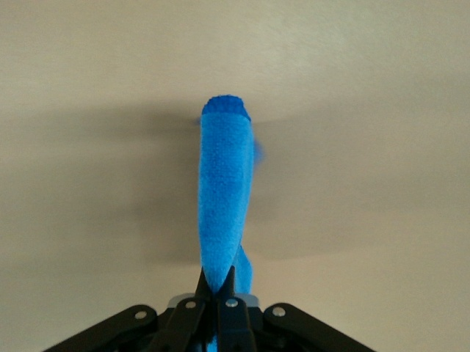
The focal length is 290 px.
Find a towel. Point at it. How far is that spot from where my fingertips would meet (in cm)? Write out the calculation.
Where the fingertips would meet: pixel (218, 280), depth ≈ 16.4 cm
Towel: pixel (224, 198), depth ≈ 14.5 cm
Ahead = object depth - fingertip depth = 14.5 - 16.4 = -1.9 cm
Right of the fingertips ≈ 0.5 cm
Down from the fingertips ≈ -4.9 cm
Straight-line distance = √(ahead² + right² + down²) = √((-1.9)² + 0.5² + (-4.9)²) = 5.3 cm
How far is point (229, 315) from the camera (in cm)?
10.7
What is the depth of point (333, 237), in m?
0.294
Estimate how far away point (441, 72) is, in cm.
24.4
